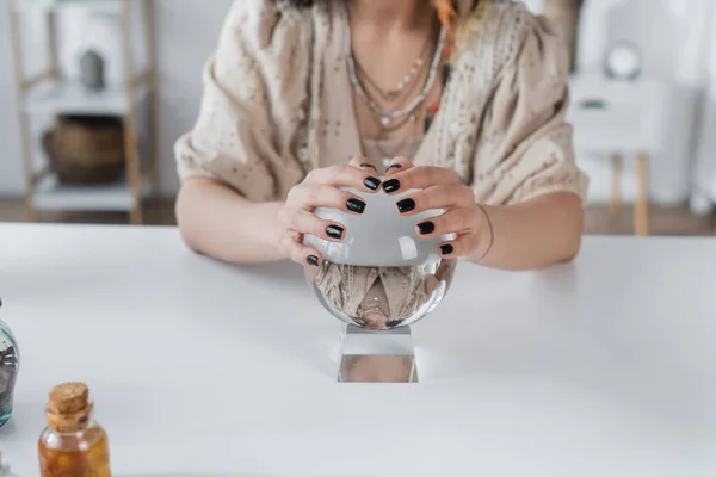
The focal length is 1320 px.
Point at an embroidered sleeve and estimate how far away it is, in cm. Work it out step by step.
Position in the image: (529, 123)
Endpoints: (517, 202), (541, 18)
Size in the image = √((541 - 517)² + (202 - 18)²) = 186 px
True size ≈ 23.5 cm
Depth = focal length × true size / size in the image = 1320 × 23.5 / 186 = 166.8 cm
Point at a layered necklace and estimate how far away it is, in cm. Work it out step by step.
Position in the image: (401, 87)
Endpoints: (349, 78), (431, 88)
Size in the image = √((431 - 349)² + (88 - 78)²) = 83 px
True size ≈ 11.1 cm
Depth = focal length × true size / size in the image = 1320 × 11.1 / 83 = 176.5 cm
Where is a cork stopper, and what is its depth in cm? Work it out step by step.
Position in the image: (69, 407)
Endpoints: (61, 432), (76, 383)
Size in the image = √((76 - 61)² + (432 - 383)²) = 51 px
True size ≈ 4.0 cm
Depth = focal length × true size / size in the image = 1320 × 4.0 / 51 = 103.5 cm
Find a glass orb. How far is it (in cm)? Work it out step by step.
Position in the image: (380, 266)
Endpoints: (304, 242), (450, 282)
Size in the image = √((450 - 304)² + (282 - 242)²) = 151 px
True size ≈ 13.6 cm
Depth = focal length × true size / size in the image = 1320 × 13.6 / 151 = 118.9 cm
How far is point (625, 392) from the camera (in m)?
1.206
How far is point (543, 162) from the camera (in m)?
1.605
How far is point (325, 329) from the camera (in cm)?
132.3
